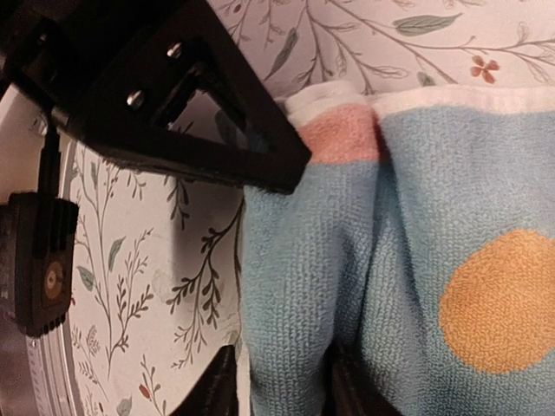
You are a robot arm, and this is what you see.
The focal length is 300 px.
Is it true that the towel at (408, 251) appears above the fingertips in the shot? yes
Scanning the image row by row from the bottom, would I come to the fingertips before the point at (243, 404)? no
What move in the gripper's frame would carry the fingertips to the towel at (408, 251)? right by 3.8 cm / up by 3.9 cm / forward by 0.7 cm
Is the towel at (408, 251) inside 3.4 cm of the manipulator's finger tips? no
